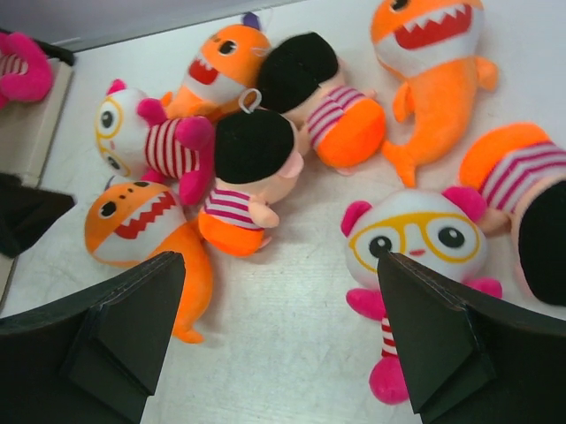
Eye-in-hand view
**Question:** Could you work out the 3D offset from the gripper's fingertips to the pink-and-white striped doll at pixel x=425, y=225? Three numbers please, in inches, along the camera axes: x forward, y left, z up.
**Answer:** (5.8, -5.0, 0.2)

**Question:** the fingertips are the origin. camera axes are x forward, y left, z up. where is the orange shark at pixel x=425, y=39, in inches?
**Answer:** (8.1, -6.0, 7.7)

